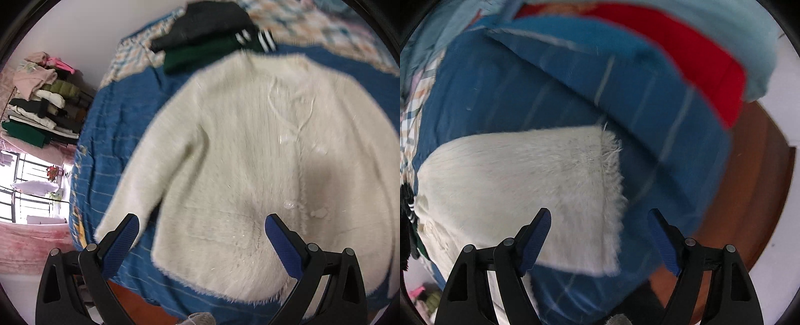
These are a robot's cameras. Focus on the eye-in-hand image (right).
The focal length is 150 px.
Need depth of the spot at pixel (524, 252) from the camera. [inches] 2.9 in.
I want to know how far the spot at pixel (517, 249) is from the spot at pixel (699, 246). [inches] 4.1 in.
What distance is the spot at pixel (686, 258) from the camera at, in inches? 2.5 in.
Can you tell how far the spot at pixel (699, 246) is from the camera, in inches? 2.7 in.
The spot at pixel (671, 241): less than 2 in from camera? Nope.
